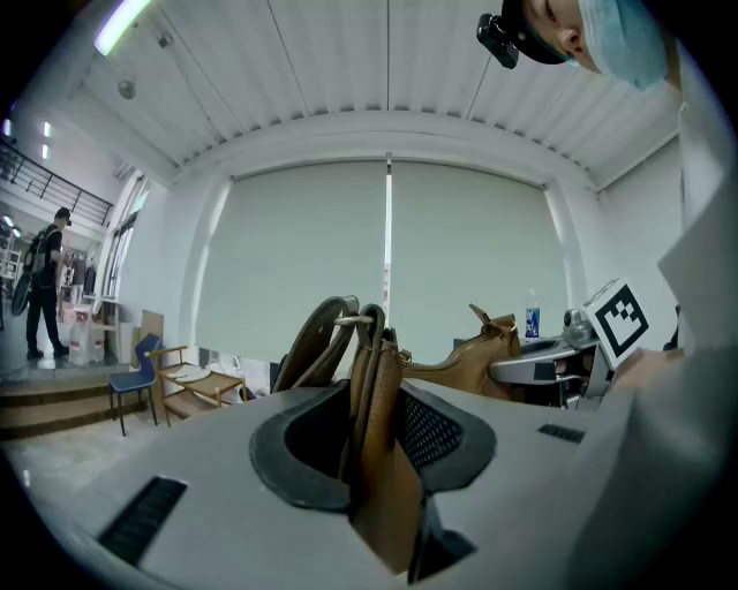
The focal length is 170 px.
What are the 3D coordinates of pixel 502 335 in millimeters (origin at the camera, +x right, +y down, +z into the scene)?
(179, 58, 201)

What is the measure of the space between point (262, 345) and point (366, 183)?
159.1cm

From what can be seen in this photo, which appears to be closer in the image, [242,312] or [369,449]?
[369,449]

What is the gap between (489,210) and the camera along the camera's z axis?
1277mm

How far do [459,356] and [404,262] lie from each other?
1112 millimetres

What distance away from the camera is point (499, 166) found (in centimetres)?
125.2

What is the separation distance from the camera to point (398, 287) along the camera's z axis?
121.9cm

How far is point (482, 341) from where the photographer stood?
200 millimetres

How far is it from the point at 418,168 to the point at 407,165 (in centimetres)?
10.1

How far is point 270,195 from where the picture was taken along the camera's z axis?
4.582ft

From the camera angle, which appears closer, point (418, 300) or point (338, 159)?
point (418, 300)

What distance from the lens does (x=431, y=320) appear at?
3.832 ft

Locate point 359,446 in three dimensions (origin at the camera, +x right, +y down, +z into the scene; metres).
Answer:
(-0.007, 0.091, 0.083)

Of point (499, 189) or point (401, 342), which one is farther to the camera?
point (499, 189)

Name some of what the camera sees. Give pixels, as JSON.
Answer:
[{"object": "metal ring", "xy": [354, 322]}]

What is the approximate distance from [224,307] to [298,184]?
129.2 centimetres

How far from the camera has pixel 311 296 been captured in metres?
1.249

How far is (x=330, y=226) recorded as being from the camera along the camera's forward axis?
1.324m
